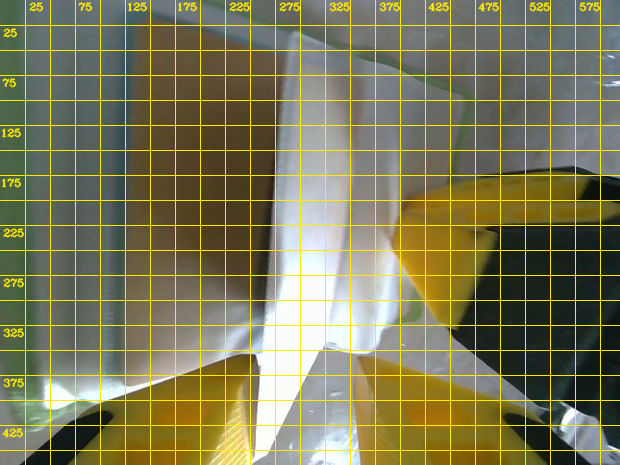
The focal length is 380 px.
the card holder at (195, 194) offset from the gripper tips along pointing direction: 2.4cm
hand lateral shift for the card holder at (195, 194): Left: 2.9cm
